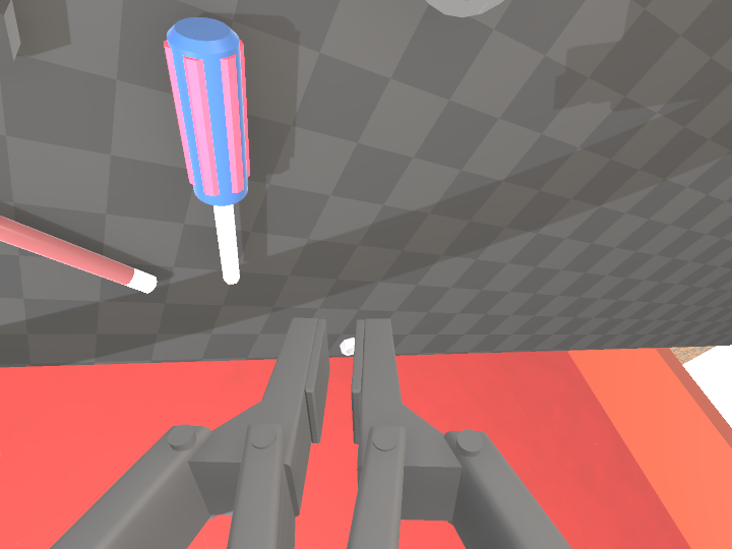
Could you check if the nut seen at (348,347) is closer to the camera than 680 mm? Reply YES or NO.
YES
Tell me which of the surface at (688,163) and the screwdriver seen at (212,121) sits nearer to the lens.
screwdriver seen at (212,121)
Of the pen seen at (73,255) and the surface at (7,495), which one is farther from the camera?
surface at (7,495)
what depth is the surface at (641,547) at
(in mm)
852
